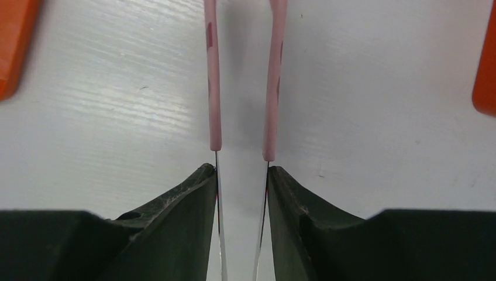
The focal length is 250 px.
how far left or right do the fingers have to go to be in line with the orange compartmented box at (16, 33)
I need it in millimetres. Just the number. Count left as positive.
+136
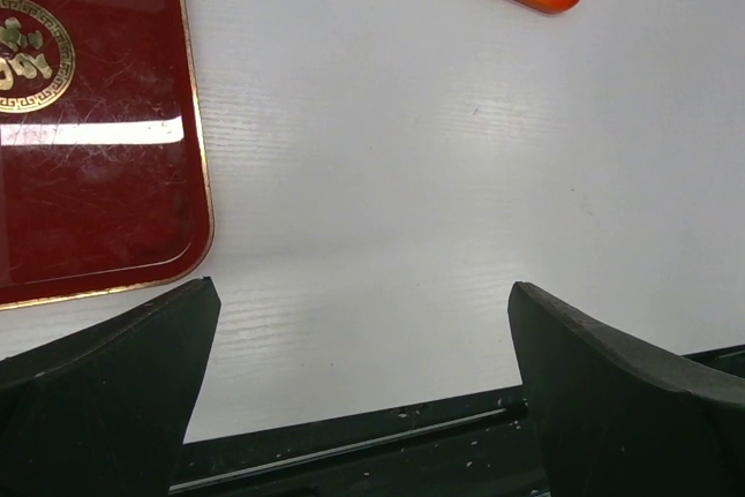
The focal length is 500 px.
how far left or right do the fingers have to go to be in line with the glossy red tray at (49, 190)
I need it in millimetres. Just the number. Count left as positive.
+161
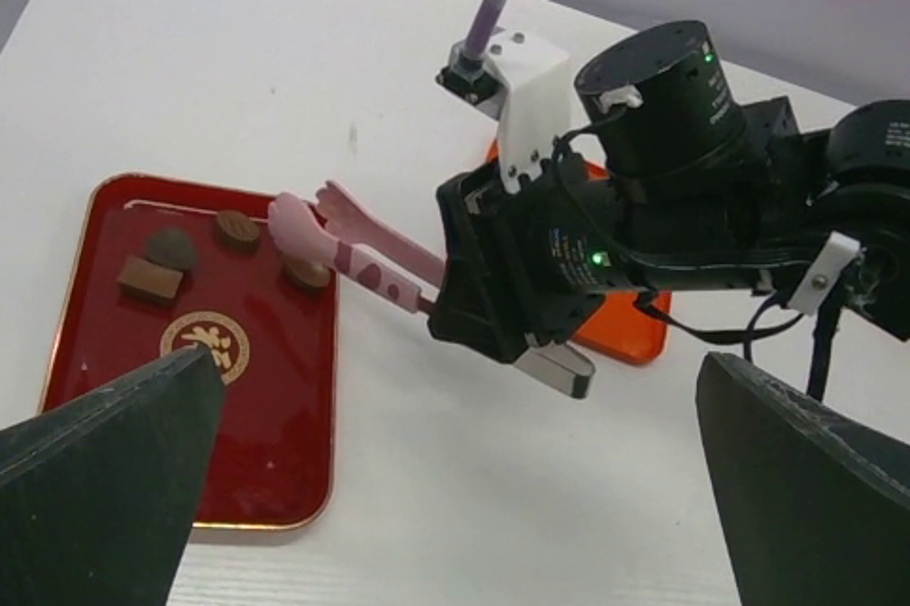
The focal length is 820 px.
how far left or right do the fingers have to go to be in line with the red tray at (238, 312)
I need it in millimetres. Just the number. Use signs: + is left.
+165
